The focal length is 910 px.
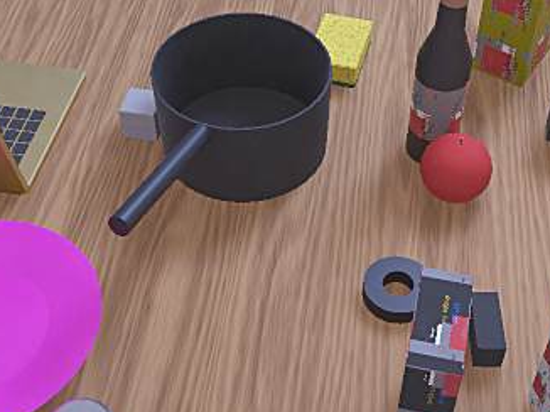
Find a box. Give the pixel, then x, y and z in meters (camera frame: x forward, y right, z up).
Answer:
[522, 7], at (1.064, 0.294, 0.235)

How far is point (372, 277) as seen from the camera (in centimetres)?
92.7

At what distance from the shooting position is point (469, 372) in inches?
34.45

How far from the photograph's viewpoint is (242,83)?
1140 mm

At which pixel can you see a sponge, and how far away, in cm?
(345, 46), 114.9 cm

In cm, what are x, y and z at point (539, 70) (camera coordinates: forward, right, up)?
(116.7, 34.3, 17.6)

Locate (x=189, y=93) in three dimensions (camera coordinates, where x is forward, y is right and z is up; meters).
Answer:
(1.114, -0.104, 0.138)

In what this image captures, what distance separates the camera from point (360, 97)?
1.136m

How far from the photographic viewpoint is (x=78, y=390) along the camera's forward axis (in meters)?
0.869

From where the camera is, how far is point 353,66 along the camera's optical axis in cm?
112.2

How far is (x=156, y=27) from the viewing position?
4.042 ft

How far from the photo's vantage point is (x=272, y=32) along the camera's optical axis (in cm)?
107.5
